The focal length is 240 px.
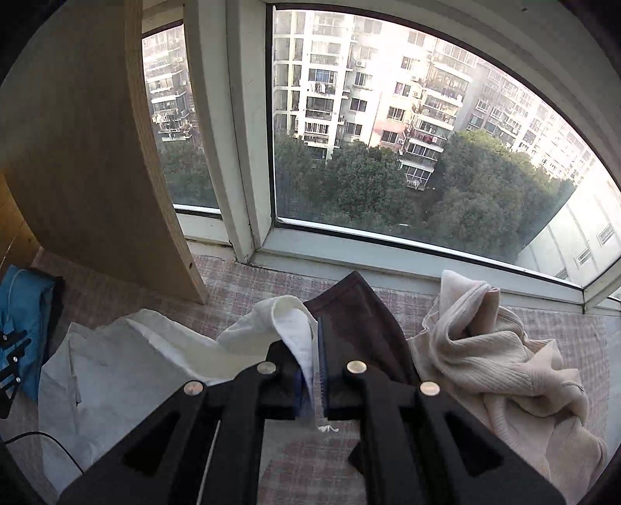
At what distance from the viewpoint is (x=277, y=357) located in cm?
8.7

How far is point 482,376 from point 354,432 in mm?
158

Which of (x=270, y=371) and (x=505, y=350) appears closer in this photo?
(x=270, y=371)

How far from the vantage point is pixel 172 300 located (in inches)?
11.85

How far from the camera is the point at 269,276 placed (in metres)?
0.334

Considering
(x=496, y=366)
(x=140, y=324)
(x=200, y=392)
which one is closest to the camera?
(x=200, y=392)

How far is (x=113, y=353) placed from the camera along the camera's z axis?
0.752ft

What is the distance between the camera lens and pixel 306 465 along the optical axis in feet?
0.663

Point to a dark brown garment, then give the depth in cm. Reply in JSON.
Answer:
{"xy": [357, 311], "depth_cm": 30.2}

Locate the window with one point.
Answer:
[388,155]

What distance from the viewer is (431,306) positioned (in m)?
0.323

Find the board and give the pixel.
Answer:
(78,155)

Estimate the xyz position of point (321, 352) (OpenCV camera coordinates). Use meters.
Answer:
(0.005, 0.036, 0.091)

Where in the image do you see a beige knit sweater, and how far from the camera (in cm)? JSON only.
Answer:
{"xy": [485, 350], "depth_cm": 19.6}

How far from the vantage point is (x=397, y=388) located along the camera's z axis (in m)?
0.069

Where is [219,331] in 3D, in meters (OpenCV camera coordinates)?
(-0.115, 0.090, 0.285)

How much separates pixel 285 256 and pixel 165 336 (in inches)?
7.95

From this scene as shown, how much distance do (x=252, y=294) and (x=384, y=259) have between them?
196 millimetres

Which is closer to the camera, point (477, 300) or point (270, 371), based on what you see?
point (270, 371)

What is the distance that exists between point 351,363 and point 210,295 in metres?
0.278

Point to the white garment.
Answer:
(136, 361)

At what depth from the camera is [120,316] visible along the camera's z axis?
277 millimetres
